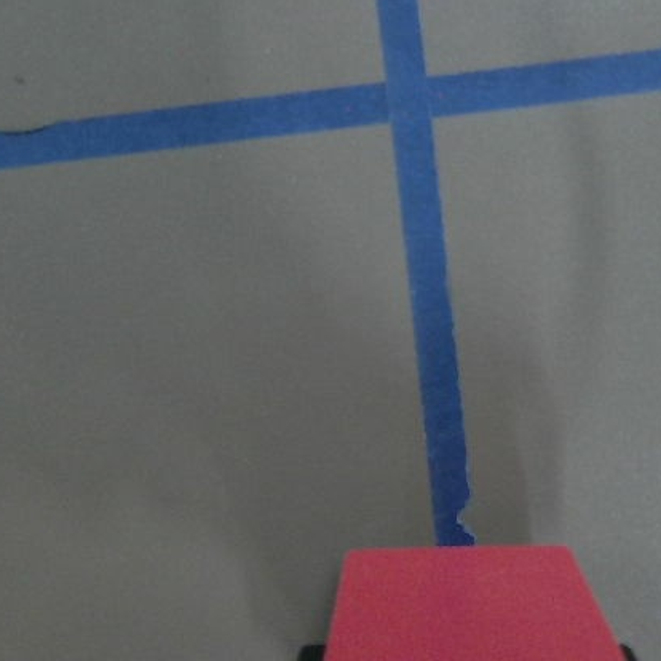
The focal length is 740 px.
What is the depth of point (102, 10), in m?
0.183
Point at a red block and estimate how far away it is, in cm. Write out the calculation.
Position in the image: (439, 604)
Edges: (336, 603), (596, 603)
Apparent size = 596 - 336 = 260 px
Actual size ≈ 5.0 cm
Distance = focal length · actual size / apparent size = 740 · 5.0 / 260 = 14.2 cm
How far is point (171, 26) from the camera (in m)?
0.183
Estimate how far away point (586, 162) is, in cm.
18.2
